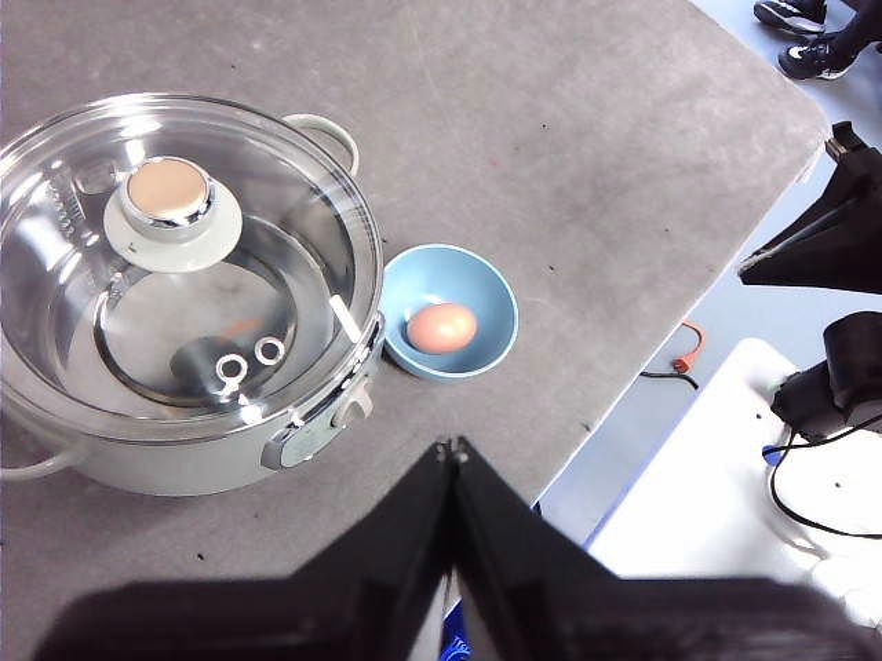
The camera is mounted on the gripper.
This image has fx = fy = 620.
The physical width of the egg comes out to 5.7 centimetres.
Comparing the blue bowl with the lid, the object at greater depth is the blue bowl.
The distance from the egg at (445, 327) to the lid at (190, 262) is 21.0 centimetres.
